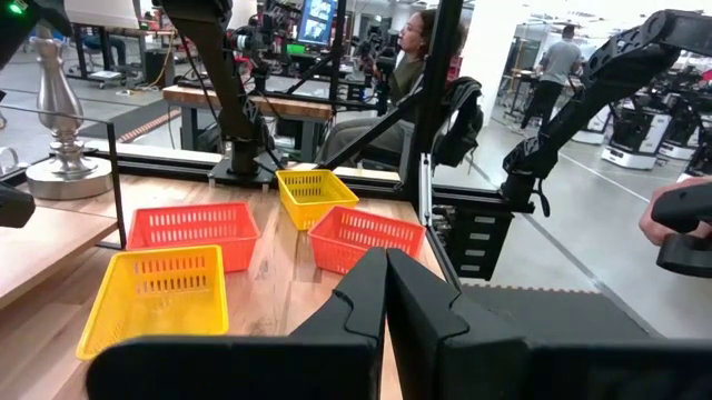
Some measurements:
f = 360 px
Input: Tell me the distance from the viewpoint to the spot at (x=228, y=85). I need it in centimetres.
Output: 61.4 cm, roughly.
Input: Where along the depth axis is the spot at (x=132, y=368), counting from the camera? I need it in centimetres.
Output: The camera is 3.4 cm from the spot at (x=132, y=368).
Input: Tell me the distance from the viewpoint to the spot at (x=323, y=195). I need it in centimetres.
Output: That's 76.7 cm.
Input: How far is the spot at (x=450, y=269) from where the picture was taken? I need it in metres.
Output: Close to 0.567 m.
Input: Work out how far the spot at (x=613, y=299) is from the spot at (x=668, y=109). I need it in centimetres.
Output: Around 386.8 cm.
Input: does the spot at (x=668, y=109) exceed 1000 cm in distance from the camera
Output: nope
